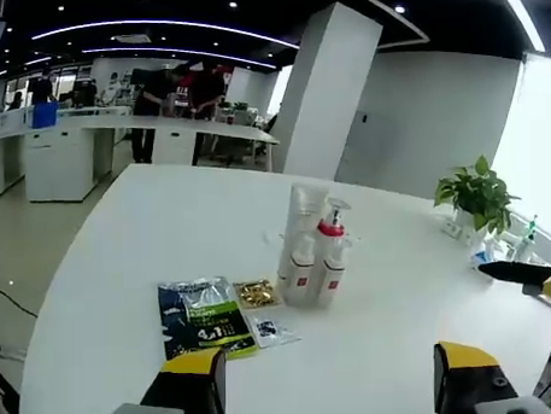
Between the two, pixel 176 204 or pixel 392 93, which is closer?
pixel 176 204

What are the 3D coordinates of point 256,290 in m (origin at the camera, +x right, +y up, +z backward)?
(-0.034, -0.134, -0.401)

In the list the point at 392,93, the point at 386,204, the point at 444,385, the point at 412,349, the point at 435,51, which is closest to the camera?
the point at 444,385

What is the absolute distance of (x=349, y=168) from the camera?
12.117ft

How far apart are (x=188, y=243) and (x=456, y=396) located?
0.506 meters

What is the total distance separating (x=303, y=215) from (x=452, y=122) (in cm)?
273.4

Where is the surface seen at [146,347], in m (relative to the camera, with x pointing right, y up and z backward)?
(-0.173, -0.165, -0.256)

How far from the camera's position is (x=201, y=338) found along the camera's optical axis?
0.291 m

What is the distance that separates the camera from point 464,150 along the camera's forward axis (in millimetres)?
2024

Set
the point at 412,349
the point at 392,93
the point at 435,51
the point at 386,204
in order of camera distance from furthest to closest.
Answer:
the point at 392,93
the point at 435,51
the point at 386,204
the point at 412,349

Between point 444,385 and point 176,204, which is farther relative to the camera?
point 176,204

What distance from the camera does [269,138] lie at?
8.405 feet

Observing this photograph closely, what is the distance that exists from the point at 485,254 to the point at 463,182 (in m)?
0.416

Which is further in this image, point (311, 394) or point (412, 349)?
point (412, 349)

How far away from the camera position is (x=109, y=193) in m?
0.637

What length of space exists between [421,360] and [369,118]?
3.623 meters

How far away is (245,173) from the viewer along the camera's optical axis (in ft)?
3.511

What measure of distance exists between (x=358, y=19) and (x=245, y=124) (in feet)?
6.575

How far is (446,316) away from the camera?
0.391 meters

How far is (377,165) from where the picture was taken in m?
3.182

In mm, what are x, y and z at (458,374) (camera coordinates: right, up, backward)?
(63, -60, -58)

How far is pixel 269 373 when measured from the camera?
25.9cm

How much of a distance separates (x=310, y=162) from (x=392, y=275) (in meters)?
2.460
